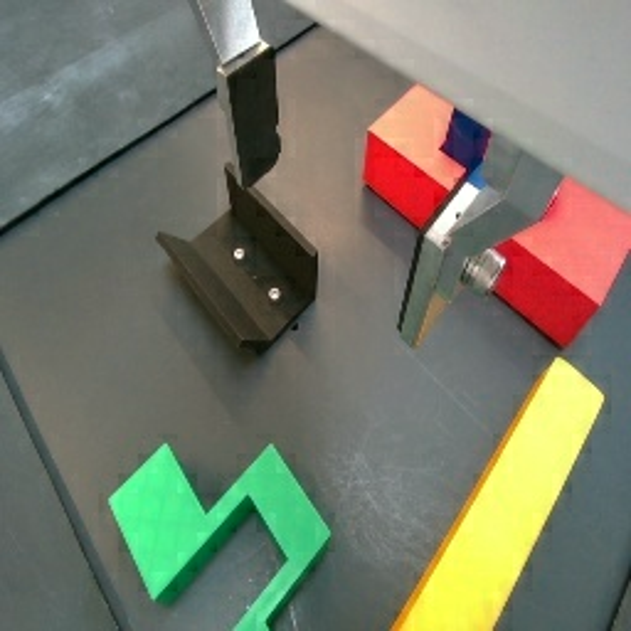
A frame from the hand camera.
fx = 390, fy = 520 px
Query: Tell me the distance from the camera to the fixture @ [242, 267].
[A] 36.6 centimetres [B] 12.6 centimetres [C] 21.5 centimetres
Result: [A]
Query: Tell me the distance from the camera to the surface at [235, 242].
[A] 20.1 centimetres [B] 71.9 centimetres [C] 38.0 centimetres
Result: [C]
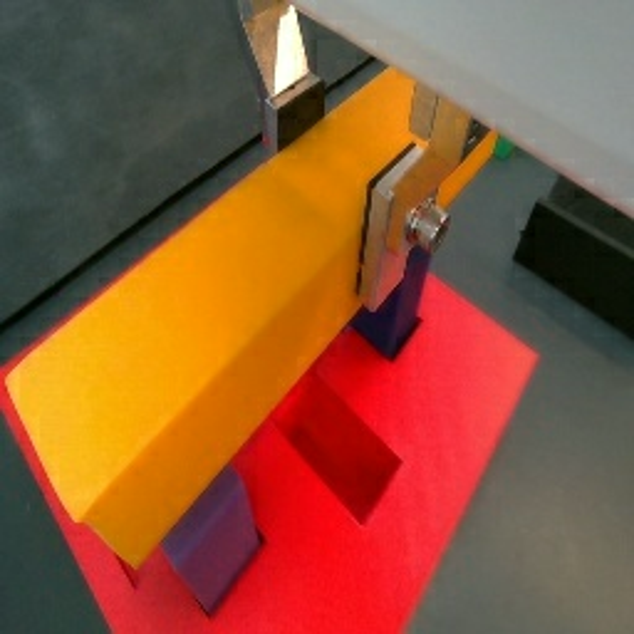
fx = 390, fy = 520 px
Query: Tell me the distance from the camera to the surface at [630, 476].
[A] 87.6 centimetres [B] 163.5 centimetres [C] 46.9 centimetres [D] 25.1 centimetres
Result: [D]
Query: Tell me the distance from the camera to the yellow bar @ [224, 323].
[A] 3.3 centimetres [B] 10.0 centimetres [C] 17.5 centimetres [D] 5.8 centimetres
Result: [B]
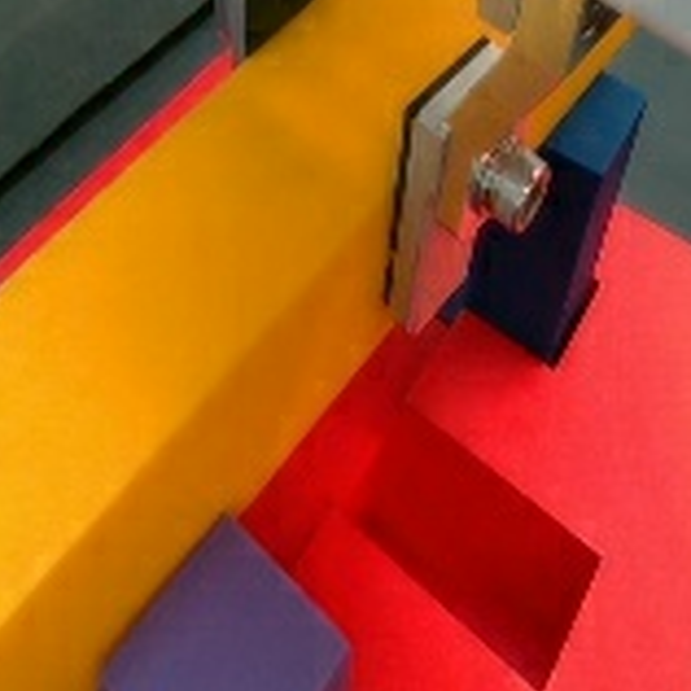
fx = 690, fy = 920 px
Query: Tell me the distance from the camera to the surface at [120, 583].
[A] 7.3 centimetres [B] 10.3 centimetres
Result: [B]
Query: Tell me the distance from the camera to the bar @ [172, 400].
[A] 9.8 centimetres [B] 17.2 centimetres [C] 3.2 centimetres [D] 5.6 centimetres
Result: [A]
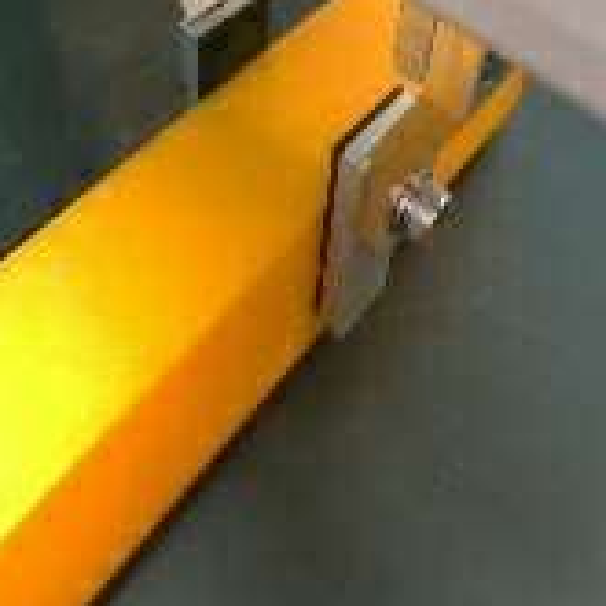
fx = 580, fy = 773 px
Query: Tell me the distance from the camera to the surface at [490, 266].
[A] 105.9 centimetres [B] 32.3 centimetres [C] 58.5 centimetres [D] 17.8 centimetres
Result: [D]
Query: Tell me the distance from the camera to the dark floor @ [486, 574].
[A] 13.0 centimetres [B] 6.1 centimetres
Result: [A]
